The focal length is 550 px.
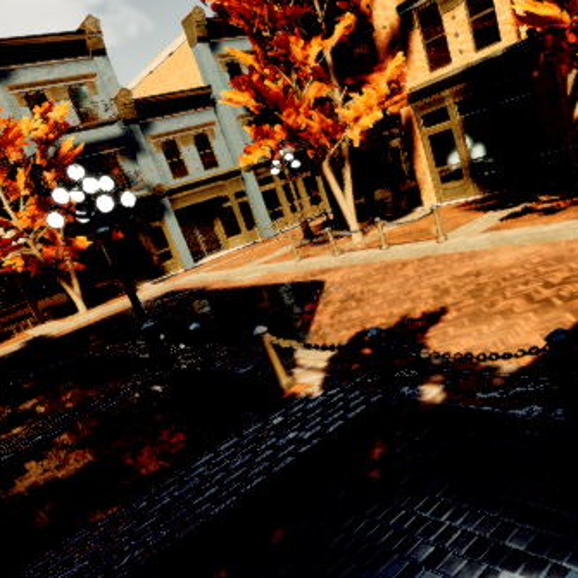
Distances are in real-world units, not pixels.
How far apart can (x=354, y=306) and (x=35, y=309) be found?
1944cm

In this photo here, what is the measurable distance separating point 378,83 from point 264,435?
1426 centimetres

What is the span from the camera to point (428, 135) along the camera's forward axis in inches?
766

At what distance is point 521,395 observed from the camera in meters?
4.73

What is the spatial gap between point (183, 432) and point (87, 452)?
4.88ft

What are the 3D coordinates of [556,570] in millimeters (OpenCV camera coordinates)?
(1490, 1565, 2770)

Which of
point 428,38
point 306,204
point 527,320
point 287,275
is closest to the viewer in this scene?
point 527,320

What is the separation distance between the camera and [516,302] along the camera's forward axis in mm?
7614

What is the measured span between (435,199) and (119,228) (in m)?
15.2

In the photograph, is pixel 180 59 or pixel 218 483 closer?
pixel 218 483

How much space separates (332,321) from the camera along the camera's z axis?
10077 mm

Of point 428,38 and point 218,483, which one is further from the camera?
point 428,38

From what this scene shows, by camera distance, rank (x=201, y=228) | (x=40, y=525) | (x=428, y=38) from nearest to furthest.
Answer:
(x=40, y=525), (x=428, y=38), (x=201, y=228)

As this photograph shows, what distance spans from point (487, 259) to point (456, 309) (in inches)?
111

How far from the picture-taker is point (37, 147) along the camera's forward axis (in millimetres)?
24296

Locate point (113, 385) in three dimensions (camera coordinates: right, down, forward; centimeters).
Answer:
(-319, 182, 1044)

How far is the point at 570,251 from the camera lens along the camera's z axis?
9.22 meters

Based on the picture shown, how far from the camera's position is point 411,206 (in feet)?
69.2

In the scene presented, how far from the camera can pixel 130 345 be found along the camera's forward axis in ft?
47.0

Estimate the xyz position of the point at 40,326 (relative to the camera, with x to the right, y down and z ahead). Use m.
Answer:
(-10.57, 1.78, 25.18)

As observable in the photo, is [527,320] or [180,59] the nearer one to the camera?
[527,320]

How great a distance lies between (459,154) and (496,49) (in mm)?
3234

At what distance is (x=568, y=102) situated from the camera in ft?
50.5
